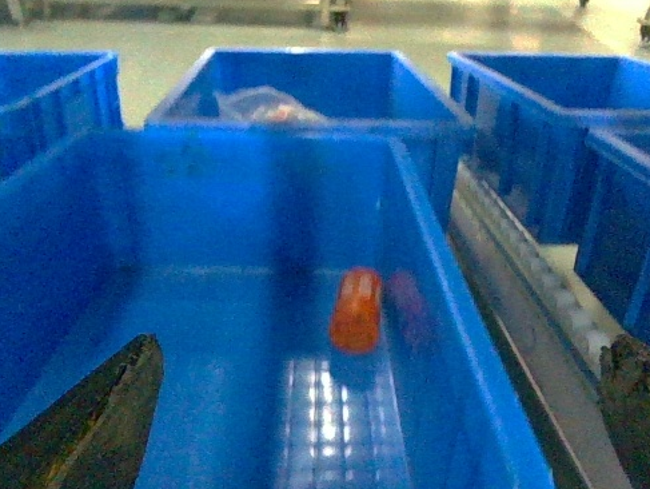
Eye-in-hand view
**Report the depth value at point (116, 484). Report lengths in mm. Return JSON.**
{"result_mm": 83}

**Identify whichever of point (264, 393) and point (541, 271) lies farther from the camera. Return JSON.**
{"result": "point (541, 271)"}

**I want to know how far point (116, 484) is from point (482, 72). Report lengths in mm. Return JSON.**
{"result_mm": 826}

